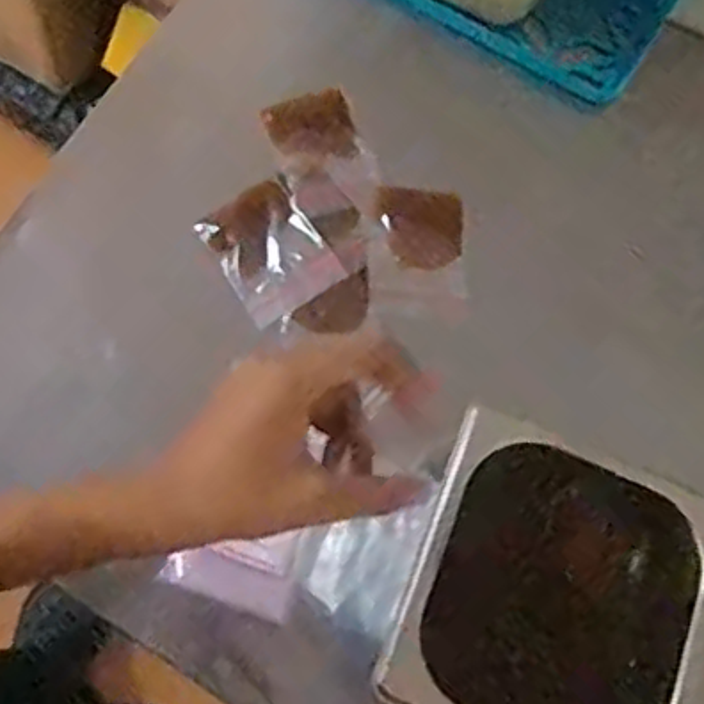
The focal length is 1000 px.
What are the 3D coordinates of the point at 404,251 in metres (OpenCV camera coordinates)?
(0.037, -0.072, 0.717)

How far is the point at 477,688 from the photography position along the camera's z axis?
1.824ft

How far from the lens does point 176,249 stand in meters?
0.697

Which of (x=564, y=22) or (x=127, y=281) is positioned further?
(x=564, y=22)

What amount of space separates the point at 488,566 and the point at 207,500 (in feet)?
0.624

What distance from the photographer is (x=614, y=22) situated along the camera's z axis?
75.7cm

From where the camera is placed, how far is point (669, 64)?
767mm

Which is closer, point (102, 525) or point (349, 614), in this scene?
point (102, 525)

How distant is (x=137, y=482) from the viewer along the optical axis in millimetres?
448

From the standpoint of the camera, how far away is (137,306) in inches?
26.82

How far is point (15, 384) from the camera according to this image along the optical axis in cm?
66.4

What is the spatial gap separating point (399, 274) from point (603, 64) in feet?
0.791

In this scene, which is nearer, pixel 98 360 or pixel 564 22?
pixel 98 360

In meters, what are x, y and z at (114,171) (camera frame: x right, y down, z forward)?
(-0.171, -0.130, 0.704)

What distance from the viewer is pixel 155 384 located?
667mm

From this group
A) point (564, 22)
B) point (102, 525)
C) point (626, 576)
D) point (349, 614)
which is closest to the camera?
point (102, 525)

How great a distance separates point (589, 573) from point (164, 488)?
25.3cm

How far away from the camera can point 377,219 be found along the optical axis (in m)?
0.714

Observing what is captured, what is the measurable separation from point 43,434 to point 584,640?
35.2cm

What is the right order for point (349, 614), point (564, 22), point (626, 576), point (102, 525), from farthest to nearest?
1. point (564, 22)
2. point (349, 614)
3. point (626, 576)
4. point (102, 525)

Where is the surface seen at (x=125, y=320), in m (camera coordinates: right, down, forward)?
(-0.155, -0.021, 0.678)

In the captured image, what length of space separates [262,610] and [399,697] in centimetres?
11.4

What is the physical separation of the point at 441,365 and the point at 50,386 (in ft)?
0.888
